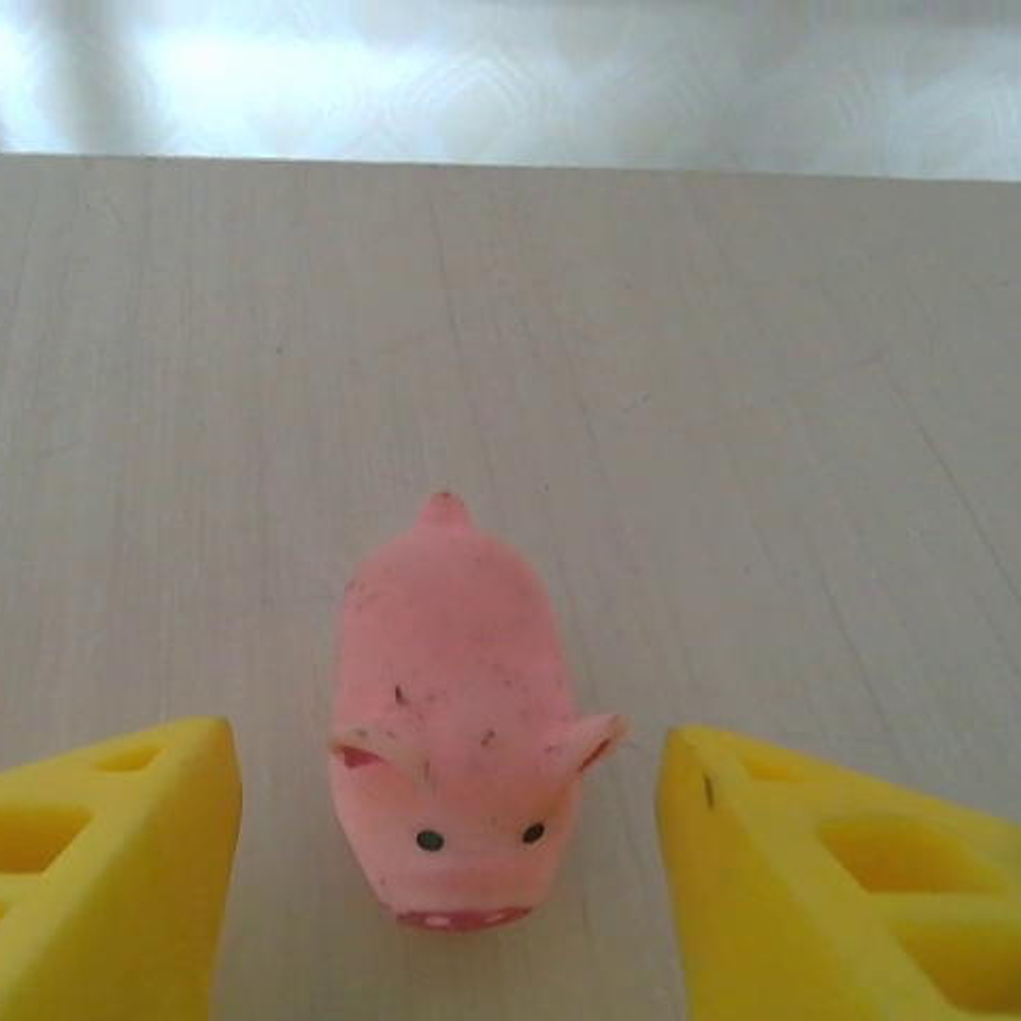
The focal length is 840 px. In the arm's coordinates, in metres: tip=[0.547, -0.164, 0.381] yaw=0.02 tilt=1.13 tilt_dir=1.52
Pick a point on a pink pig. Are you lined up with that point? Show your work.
Pink pig: pixel (449, 722)
Going straight down, the gripper lands at: (452, 766)
Offset right in the image ≈ -0.002 m
Offset up in the image ≈ 0.002 m
Image right, in the arm's axes = (cos(yaw), sin(yaw)) = (cos(0.02), sin(0.02)) = (1.000, 0.020)
Image up, in the arm's axes = (-sin(yaw), cos(yaw)) = (-0.020, 1.000)
Move = offset right × image right + offset up × image up = -0.002 × (1.000, 0.020) + 0.002 × (-0.020, 1.000) = (-0.002, 0.002) m
Target = tip + move = (0.547, -0.164) + (-0.002, 0.002) = (0.545, -0.162) m
Length of the move = √((-0.002)² + 0.002²) = 0.003 m
Lined up (within 0.02 m)? 0.003 < 0.02, so yes
